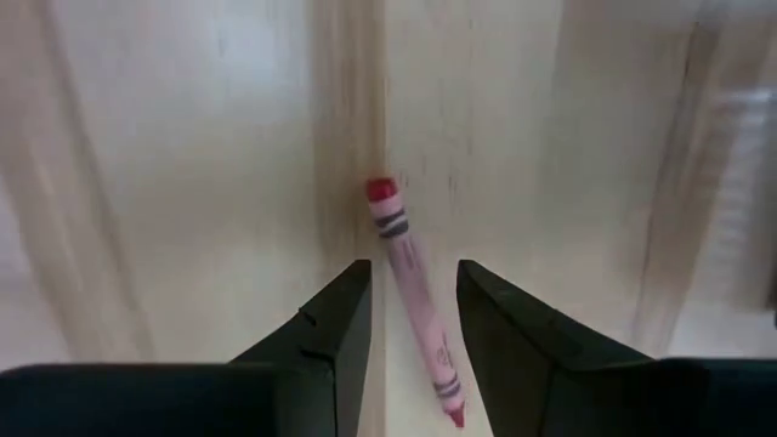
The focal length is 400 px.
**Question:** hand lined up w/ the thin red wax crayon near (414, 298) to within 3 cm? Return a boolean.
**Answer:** True

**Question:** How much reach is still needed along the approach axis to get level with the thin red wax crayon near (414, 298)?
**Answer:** 10 mm.

